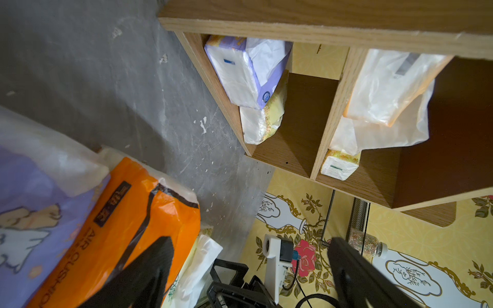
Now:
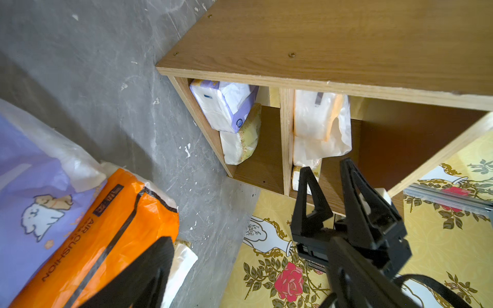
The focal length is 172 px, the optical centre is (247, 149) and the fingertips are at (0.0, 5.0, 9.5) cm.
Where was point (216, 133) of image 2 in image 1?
[235, 108]
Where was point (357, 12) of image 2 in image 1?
out of view
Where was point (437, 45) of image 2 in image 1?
out of view
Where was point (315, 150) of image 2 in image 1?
[369, 136]
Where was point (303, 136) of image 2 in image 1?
[355, 117]
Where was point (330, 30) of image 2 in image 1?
out of view
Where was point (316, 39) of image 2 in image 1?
out of view
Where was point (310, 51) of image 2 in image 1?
out of view
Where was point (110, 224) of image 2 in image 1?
[116, 237]
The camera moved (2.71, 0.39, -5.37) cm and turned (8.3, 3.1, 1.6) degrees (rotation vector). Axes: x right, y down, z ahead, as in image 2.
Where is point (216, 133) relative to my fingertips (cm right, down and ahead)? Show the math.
In image 1: (235, 108)
Lens distortion: small
Without the rotation = (235, 108) rotated by (-8.3, -3.1, -1.6) degrees = (225, 134)
Disparity in x = 225 - 216 = 9 px, too small to triangulate
Depth ≈ 34.4 cm
Right of the camera = (x - centre x) * depth / focal length = (216 - 247) * 34.4 / 172 = -6.2 cm
Down from the camera = (y - centre y) * depth / focal length = (133 - 149) * 34.4 / 172 = -3.2 cm
From the fingertips = (right, down, depth) - fingertips = (-6.2, -3.2, 34.4) - (0.0, 5.0, 9.5) = (-6.2, -8.2, 24.9) cm
If I closed now, would that point be between the fingertips? no
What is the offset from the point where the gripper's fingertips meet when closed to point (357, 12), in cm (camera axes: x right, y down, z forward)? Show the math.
In image 1: out of view, so can't triangulate
Depth ≈ 18.9 cm
Right of the camera ≈ 12.1 cm
Down from the camera ≈ -14.1 cm
From the fingertips = (right, down, depth) - fingertips = (12.1, -14.1, 18.9) - (0.0, 5.0, 9.5) = (12.1, -19.1, 9.4) cm
If I closed now, would that point be between the fingertips? no
